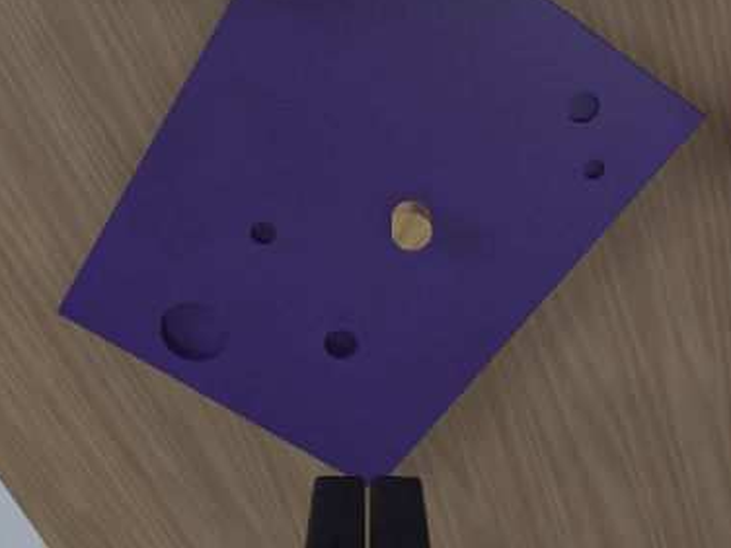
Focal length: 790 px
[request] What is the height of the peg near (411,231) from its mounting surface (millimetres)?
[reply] 11 millimeters
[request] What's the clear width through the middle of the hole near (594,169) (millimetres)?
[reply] 7 millimeters
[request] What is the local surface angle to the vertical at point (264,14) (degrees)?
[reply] 90 deg
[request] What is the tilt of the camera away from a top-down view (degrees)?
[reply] 26 deg
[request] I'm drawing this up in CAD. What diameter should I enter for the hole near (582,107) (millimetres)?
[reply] 10 millimeters
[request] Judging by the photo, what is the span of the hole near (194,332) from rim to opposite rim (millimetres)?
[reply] 26 millimeters
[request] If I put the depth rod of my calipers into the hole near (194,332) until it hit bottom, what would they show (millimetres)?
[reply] 7 millimeters
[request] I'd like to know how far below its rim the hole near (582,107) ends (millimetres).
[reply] 5 millimeters
